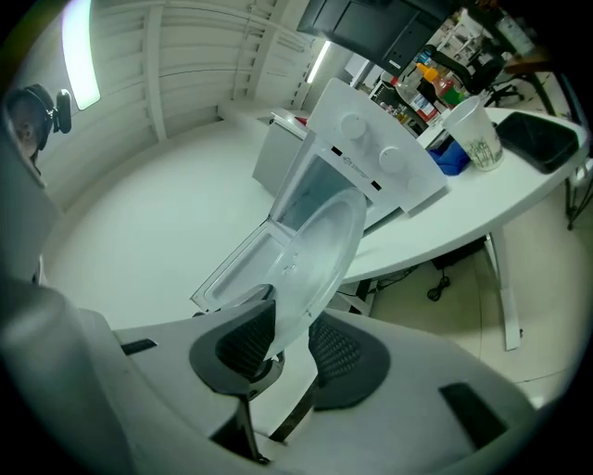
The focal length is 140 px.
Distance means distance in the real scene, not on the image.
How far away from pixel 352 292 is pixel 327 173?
0.914 metres

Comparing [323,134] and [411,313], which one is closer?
[323,134]

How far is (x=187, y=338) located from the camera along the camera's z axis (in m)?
0.048

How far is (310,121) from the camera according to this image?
207 millimetres

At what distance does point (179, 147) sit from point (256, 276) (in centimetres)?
177.0

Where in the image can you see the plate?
(319, 251)

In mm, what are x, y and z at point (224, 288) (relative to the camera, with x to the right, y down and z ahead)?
(-201, 154, 365)

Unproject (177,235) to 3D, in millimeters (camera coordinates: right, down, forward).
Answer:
(-836, 0, 832)

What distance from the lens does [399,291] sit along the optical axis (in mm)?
878

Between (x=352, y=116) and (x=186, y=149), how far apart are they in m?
1.803

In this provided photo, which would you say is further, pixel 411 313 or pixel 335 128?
pixel 411 313

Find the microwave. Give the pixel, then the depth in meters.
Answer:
(372, 167), 0.209 meters

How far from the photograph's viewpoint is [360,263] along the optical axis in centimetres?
28.2

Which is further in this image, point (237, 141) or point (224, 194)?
point (237, 141)

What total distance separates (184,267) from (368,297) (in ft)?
4.645

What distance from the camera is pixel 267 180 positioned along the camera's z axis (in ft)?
3.714

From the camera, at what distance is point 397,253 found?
0.663 feet

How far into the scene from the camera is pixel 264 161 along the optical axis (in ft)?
3.381

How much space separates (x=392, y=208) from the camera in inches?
10.14
